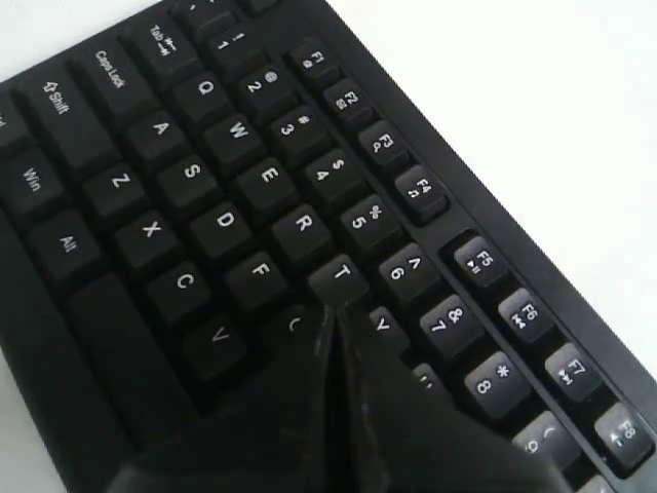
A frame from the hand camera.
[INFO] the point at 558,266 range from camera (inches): 7
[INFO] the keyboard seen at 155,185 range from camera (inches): 6
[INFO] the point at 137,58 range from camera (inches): 7
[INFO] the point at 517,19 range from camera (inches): 8
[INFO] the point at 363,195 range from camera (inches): 6
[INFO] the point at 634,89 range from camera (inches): 8
